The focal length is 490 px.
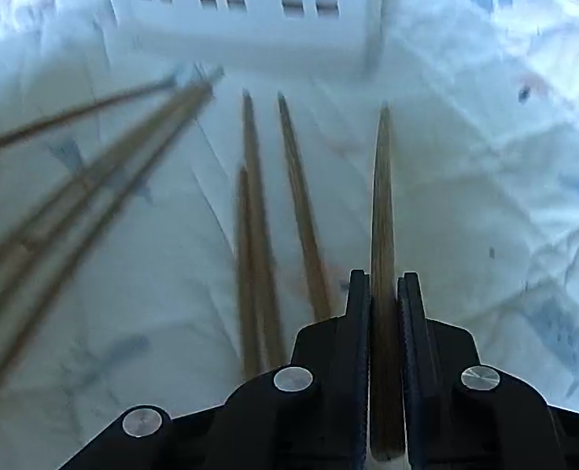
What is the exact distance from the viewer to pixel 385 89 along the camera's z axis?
30.0 centimetres

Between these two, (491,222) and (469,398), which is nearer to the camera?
(469,398)

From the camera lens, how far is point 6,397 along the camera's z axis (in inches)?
7.55

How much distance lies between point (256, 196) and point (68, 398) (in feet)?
0.457

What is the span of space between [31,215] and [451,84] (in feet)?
0.918

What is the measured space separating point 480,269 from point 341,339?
14.2 centimetres

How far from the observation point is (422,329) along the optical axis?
0.314 feet

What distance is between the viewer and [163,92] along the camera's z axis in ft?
1.040

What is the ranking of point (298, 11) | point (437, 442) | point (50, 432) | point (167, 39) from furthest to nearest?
point (167, 39) > point (298, 11) > point (50, 432) > point (437, 442)

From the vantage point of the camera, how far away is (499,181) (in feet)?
0.799

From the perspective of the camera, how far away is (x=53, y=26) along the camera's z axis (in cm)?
40.4

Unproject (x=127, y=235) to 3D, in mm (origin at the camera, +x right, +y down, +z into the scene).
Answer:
(-85, 2, 244)

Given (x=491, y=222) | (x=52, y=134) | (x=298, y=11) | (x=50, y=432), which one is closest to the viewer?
(x=50, y=432)

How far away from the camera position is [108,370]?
20.0 centimetres

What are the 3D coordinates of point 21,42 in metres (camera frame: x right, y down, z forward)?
(-0.269, -0.171, 0.393)

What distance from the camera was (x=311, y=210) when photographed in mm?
244

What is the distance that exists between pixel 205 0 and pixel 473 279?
0.241 metres

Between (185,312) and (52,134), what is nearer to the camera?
(185,312)

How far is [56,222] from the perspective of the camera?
253 mm

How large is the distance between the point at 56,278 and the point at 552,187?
0.881ft

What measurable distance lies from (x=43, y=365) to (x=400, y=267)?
175 millimetres

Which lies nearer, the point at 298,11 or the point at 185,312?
the point at 185,312

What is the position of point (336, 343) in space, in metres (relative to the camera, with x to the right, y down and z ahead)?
(0.009, 0.021, 0.094)
